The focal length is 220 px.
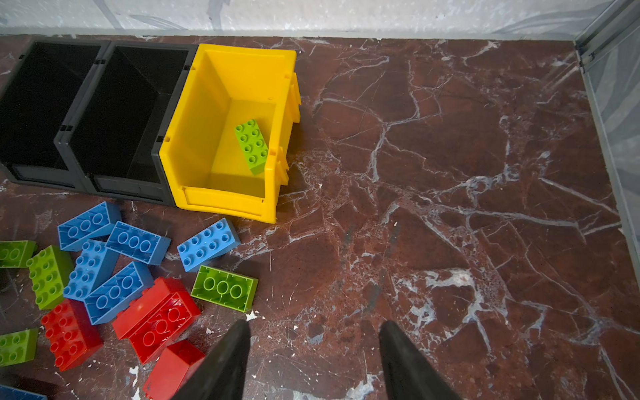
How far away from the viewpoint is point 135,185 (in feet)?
0.877

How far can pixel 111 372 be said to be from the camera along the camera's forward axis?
25.4 cm

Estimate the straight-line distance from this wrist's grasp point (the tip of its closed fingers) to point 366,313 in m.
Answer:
0.177

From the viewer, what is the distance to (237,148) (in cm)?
31.7

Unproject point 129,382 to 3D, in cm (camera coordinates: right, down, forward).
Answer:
(-20.3, 18.8, 25.0)

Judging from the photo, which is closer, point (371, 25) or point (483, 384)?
point (483, 384)

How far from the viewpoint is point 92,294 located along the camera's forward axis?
0.848ft

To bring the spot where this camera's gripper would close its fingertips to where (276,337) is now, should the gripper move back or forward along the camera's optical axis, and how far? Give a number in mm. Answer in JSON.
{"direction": "forward", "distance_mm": 154}

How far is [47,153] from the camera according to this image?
12.24 inches

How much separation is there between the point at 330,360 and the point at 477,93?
374mm

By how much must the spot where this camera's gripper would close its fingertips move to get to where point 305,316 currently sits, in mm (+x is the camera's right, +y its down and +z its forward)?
(-9, 70, 158)

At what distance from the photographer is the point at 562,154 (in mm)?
281

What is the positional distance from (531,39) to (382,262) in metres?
0.384

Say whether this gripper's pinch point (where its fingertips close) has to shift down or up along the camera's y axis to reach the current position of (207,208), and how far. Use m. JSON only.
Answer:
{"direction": "up", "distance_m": 0.043}

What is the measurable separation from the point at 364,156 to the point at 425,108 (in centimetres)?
11.1

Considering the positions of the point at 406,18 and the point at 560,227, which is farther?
the point at 406,18

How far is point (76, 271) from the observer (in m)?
0.265

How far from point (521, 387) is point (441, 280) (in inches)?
4.34

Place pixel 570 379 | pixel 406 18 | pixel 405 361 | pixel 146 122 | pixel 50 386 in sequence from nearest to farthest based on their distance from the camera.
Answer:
pixel 405 361
pixel 570 379
pixel 50 386
pixel 146 122
pixel 406 18

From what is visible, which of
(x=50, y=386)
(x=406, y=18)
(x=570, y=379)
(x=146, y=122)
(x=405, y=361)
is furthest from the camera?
(x=406, y=18)

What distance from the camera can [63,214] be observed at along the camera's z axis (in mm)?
314

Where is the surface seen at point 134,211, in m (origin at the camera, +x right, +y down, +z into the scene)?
(-0.242, 0.013, 0.307)

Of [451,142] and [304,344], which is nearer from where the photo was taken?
[304,344]

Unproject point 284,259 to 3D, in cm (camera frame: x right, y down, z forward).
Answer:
(-3.4, 6.6, 27.3)

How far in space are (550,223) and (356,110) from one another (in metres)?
0.266

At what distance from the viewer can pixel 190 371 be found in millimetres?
227

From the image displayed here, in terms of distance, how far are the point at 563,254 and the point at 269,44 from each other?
0.474 metres
